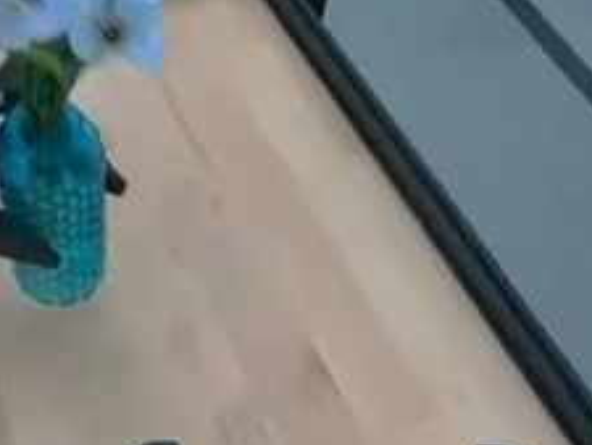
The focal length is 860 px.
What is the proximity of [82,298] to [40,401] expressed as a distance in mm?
64

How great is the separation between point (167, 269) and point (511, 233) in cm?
129.8

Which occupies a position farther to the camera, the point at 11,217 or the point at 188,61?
the point at 188,61

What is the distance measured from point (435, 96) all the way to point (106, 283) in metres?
1.525

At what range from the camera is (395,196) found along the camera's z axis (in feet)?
1.990

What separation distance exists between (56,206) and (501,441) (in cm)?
28.6

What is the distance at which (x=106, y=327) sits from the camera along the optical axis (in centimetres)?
50.9

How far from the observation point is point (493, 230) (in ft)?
5.669

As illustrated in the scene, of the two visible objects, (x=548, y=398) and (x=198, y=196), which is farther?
(x=198, y=196)

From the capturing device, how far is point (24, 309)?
510 millimetres

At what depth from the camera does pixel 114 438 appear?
46.4 centimetres

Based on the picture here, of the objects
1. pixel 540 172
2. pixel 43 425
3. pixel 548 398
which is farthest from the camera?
pixel 540 172

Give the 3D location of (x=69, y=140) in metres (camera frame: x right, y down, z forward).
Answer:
(-0.113, -0.040, 0.424)

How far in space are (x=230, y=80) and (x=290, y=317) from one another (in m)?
0.216

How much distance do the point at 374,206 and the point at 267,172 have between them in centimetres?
7.9

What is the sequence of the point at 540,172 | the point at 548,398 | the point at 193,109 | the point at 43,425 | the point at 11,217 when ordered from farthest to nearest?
1. the point at 540,172
2. the point at 193,109
3. the point at 548,398
4. the point at 43,425
5. the point at 11,217

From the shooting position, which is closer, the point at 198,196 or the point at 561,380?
the point at 561,380

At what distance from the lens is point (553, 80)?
2042 mm

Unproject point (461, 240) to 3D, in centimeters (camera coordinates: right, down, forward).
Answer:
(10.8, 1.4, 56.8)

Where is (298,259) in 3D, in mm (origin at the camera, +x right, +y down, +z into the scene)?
(1, 25, 561)

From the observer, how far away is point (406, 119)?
74.78 inches

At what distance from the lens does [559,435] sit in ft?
1.645

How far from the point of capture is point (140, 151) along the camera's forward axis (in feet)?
1.984
